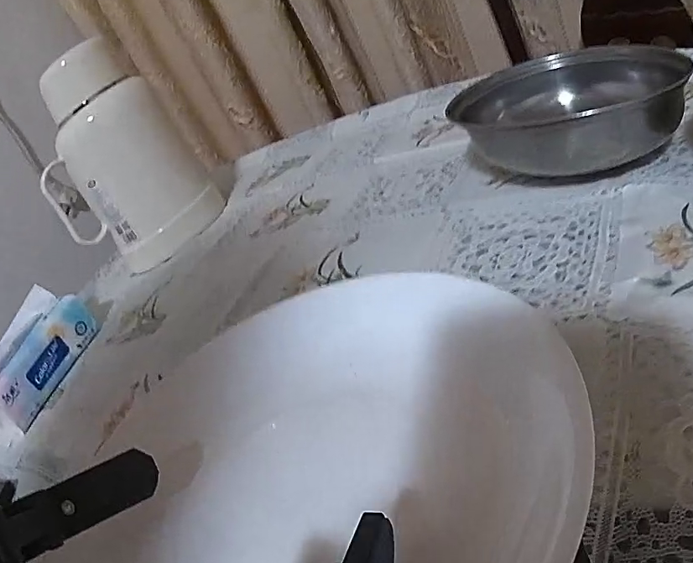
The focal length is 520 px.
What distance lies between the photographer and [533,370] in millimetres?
139

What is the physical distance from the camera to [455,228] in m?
0.274

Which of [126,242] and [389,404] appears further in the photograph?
[126,242]

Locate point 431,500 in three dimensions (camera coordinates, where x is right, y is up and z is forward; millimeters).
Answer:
(24, -64, 142)

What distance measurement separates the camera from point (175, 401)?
0.743ft

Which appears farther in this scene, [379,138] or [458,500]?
[379,138]

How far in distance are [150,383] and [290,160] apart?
32.0 cm

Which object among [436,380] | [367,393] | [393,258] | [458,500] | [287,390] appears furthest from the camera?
[393,258]

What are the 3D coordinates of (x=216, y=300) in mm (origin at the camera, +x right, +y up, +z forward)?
(-91, -10, 354)

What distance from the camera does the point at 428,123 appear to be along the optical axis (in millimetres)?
459

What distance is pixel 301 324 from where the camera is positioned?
21.9 centimetres

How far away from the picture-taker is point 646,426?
127mm

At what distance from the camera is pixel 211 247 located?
1.491 feet

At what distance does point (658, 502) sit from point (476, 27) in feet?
2.483

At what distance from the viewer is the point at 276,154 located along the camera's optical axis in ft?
1.982

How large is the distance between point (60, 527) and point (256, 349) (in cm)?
11.3

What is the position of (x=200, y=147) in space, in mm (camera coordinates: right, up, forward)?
(-317, 292, 1057)

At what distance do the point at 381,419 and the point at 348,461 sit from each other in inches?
0.74

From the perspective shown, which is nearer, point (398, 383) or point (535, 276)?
point (398, 383)

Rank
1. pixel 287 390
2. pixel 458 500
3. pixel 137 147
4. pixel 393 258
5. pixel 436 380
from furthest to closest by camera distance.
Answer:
pixel 137 147 > pixel 393 258 > pixel 287 390 > pixel 436 380 > pixel 458 500

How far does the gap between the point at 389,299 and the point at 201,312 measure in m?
0.192

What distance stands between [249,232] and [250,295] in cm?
11.7

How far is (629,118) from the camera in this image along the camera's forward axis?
0.210m
